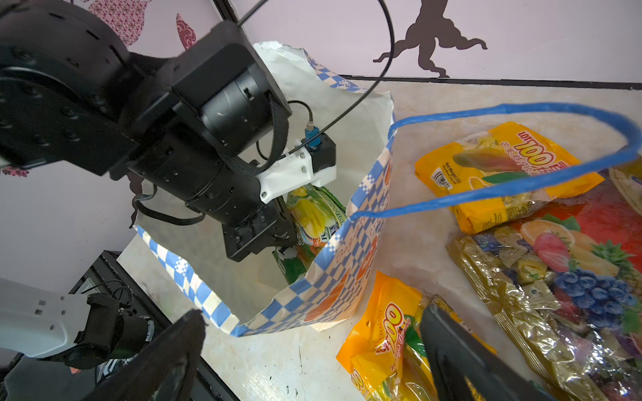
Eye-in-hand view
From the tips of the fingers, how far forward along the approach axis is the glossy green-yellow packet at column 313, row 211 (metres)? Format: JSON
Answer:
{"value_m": 0.166}
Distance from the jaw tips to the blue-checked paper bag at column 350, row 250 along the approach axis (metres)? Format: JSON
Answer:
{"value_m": 0.077}
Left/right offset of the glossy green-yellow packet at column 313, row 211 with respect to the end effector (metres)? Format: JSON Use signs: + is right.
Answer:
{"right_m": 0.004}
